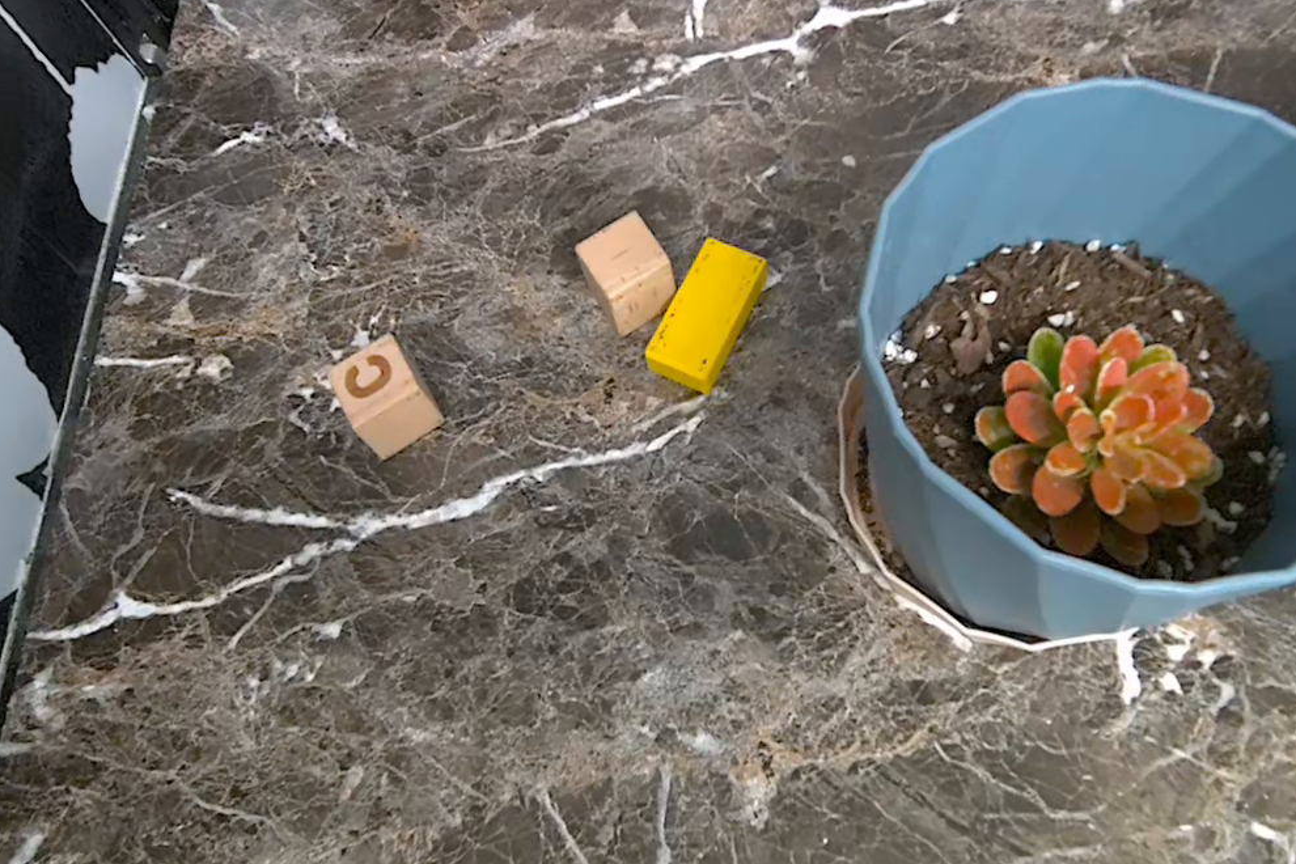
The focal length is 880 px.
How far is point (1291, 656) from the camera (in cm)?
30.1
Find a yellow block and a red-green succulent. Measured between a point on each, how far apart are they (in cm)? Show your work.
Yellow block: at (690, 350), depth ~ 35.6 cm
Red-green succulent: at (1091, 436), depth ~ 23.8 cm
Gap across the image ~ 11.6 cm
Depth gap = 35.6 - 23.8 = 11.8 cm
Distance = sqrt(gap across the image**2 + depth gap**2) = sqrt(11.6**2 + 11.8**2) = 16.5 cm
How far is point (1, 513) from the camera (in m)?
0.405
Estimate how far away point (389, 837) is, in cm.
30.9
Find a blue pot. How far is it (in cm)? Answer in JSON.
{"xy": [1143, 164], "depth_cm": 26.2}
